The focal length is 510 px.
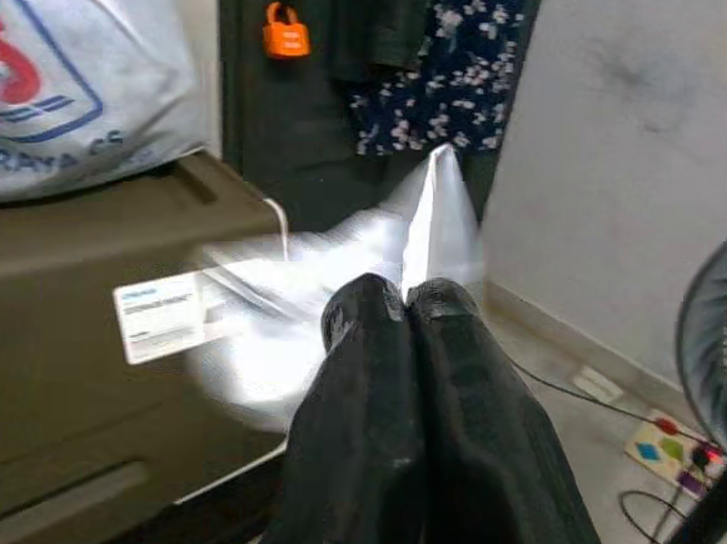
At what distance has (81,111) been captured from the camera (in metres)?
0.339

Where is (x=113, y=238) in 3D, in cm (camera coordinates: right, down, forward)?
(-14.8, -2.0, 30.1)

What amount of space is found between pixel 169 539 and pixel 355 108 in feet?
2.509

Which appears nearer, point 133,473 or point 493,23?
point 133,473

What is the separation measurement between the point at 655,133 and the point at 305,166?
74.9cm

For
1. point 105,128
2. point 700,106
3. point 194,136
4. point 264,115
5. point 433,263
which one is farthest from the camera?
point 700,106

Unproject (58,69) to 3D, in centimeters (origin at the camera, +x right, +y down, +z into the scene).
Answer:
(-19.8, -13.2, 33.1)

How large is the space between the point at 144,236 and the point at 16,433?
130 mm

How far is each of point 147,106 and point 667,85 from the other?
1065 millimetres

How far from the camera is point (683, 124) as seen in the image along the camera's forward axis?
41.04 inches

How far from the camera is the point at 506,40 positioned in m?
1.007

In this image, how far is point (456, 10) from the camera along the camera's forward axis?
0.952 m

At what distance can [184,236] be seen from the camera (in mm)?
316

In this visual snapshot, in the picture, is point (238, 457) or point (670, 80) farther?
point (670, 80)

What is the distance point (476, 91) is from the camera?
41.11 inches

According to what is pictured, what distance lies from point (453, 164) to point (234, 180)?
0.282 metres

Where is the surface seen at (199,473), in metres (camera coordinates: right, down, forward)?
(-0.117, 0.144, 0.362)

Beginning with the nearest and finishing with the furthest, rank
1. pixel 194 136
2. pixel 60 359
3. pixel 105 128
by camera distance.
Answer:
pixel 60 359 < pixel 105 128 < pixel 194 136

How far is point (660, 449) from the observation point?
1.103 meters

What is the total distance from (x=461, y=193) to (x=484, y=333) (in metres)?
0.065

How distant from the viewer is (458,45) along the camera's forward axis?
99.5 cm

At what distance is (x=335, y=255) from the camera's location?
138 mm

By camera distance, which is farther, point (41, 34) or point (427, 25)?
point (427, 25)
